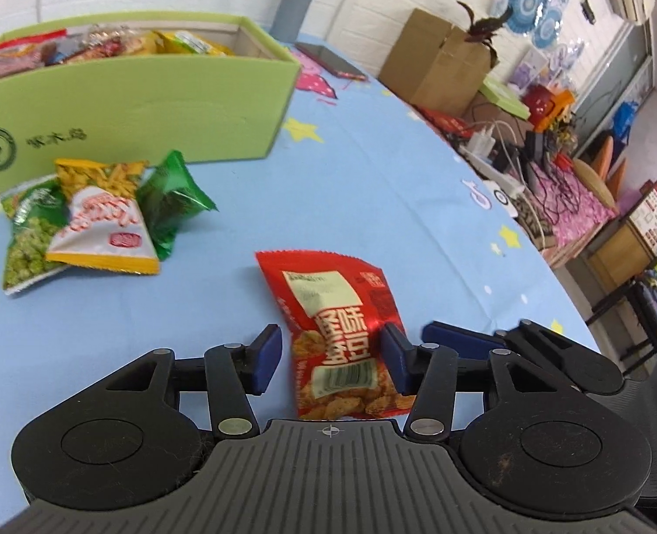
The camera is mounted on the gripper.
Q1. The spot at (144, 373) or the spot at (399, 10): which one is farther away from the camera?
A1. Farther: the spot at (399, 10)

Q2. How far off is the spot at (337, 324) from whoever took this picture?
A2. It's about 151 mm away.

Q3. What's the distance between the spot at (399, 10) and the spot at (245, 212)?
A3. Roughly 801 mm in a straight line.

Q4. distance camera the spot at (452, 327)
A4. Its depth is about 189 mm.

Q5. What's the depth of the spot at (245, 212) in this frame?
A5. The camera is 228 mm from the spot at (245, 212).

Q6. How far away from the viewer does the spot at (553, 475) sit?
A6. 41 mm, roughly.

